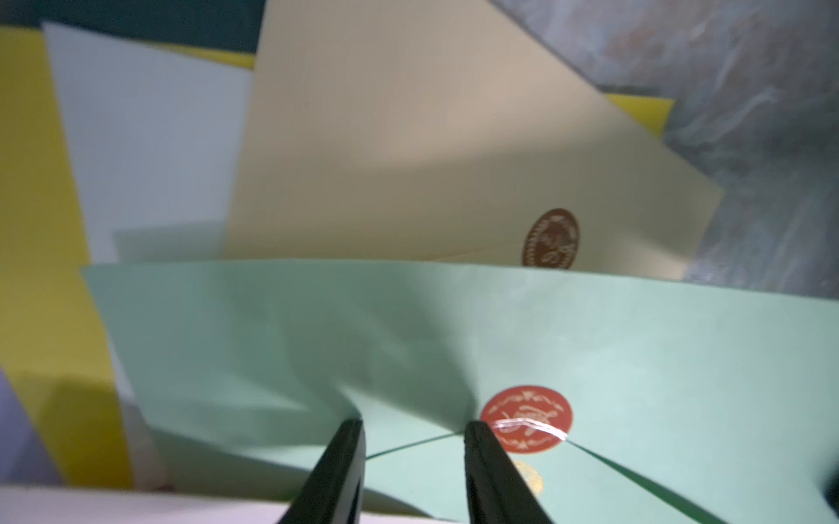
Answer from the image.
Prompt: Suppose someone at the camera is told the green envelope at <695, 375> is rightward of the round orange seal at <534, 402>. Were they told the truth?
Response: yes

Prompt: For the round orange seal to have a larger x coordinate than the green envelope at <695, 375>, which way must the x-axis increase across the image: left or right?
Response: left

